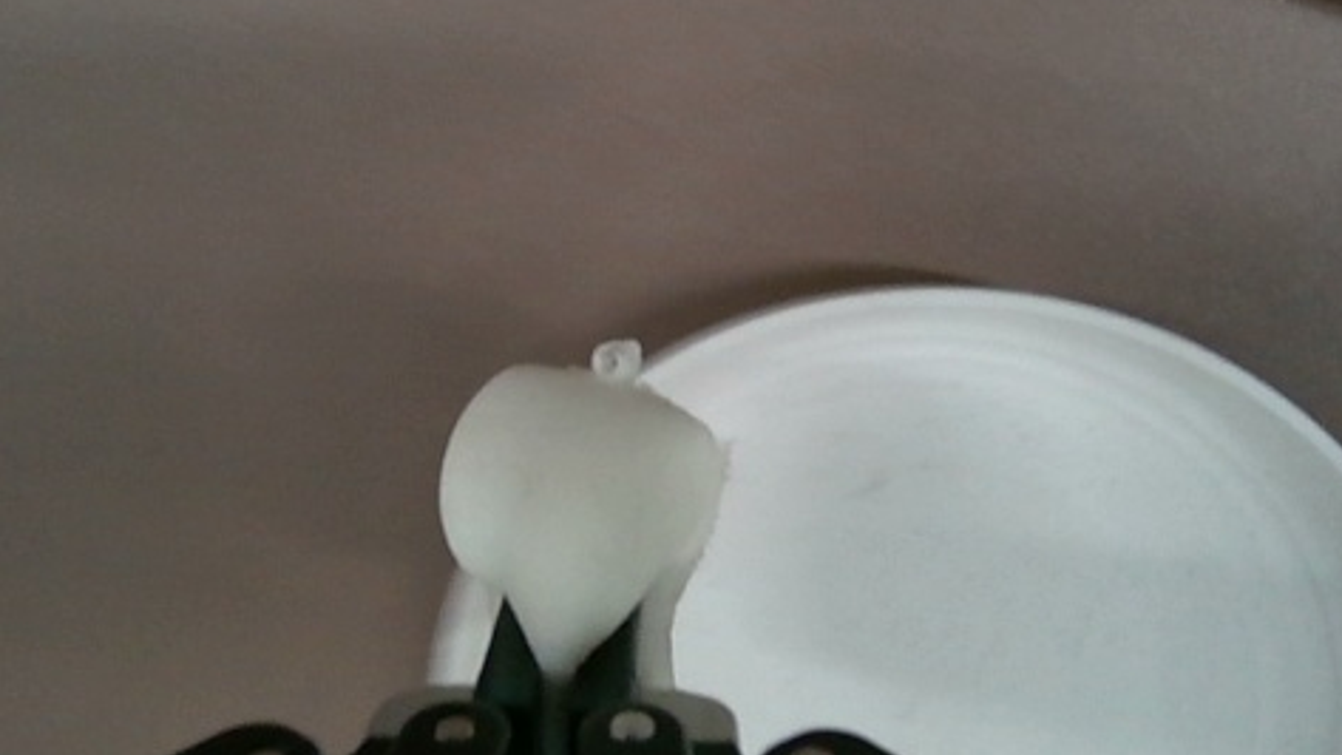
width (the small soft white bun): 1.5 inches
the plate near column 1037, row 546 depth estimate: 9.0 inches
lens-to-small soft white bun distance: 5.9 inches
